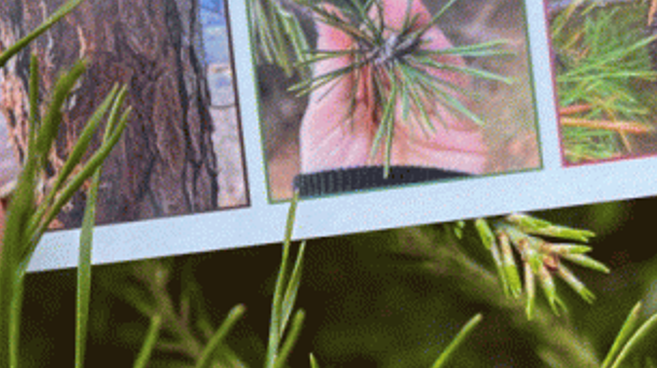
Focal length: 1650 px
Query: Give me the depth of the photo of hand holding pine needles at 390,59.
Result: Around 23.8 cm
